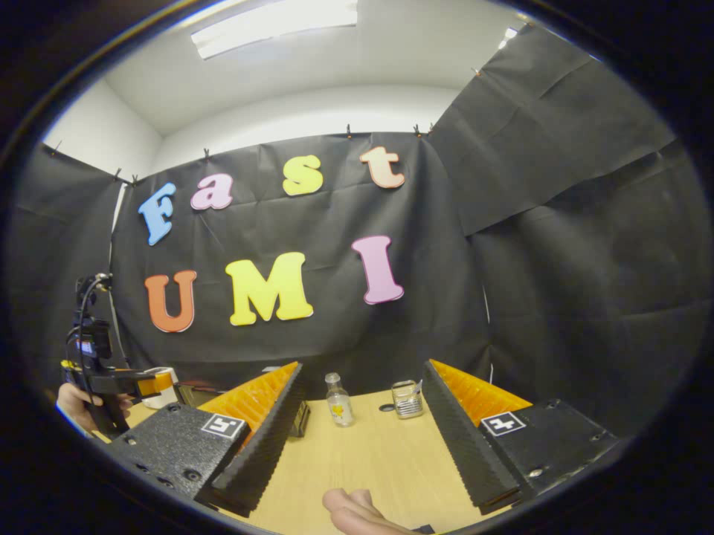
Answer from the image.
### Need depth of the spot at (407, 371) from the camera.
roughly 0.874 metres

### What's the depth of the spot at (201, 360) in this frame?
roughly 0.787 metres

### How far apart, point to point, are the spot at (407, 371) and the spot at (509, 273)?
roughly 0.598 metres

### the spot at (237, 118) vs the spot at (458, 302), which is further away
the spot at (237, 118)

